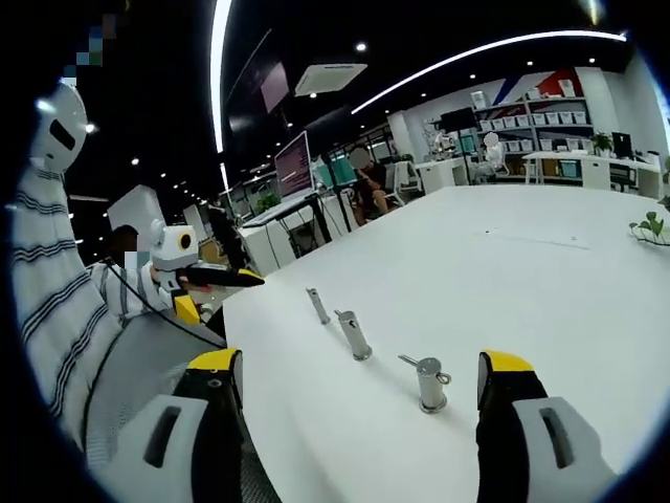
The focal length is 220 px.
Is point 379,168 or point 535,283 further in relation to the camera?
point 379,168

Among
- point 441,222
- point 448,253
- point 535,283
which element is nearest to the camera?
point 535,283

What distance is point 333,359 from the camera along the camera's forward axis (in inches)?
10.55

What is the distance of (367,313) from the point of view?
339 millimetres

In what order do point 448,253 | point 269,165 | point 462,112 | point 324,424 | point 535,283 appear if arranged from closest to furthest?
1. point 324,424
2. point 535,283
3. point 448,253
4. point 462,112
5. point 269,165

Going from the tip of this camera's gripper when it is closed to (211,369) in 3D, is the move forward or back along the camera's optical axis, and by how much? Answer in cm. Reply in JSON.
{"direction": "back", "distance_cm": 2.2}

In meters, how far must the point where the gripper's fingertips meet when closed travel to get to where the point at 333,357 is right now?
0.16

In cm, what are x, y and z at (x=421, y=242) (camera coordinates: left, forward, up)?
(-17.6, 52.4, 3.5)

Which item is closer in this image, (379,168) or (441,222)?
(441,222)

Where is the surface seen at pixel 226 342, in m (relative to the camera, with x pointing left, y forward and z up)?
(0.246, 0.373, -0.171)

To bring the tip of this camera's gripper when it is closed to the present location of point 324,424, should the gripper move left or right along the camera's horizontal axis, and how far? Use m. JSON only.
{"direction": "left", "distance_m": 0.030}

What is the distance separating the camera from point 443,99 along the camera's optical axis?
4.23 meters

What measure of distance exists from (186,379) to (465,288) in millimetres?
353

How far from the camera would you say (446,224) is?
58.3 centimetres

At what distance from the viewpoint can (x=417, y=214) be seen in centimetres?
76.9

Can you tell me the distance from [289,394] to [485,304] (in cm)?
28.3

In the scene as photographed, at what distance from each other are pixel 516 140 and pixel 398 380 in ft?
17.84

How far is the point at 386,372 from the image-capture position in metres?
0.22

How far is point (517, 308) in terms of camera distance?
0.23 meters

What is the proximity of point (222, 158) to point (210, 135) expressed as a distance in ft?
3.74

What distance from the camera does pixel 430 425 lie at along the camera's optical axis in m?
0.14

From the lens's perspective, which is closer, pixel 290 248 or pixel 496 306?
pixel 496 306

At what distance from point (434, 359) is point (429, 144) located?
615.7 cm

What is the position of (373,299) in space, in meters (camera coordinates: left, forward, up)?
(-0.041, 0.372, -0.072)

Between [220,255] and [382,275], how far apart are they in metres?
4.29

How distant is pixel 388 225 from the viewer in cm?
73.9

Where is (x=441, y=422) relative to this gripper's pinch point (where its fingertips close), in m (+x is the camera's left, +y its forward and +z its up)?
(-0.078, 0.018, -0.086)
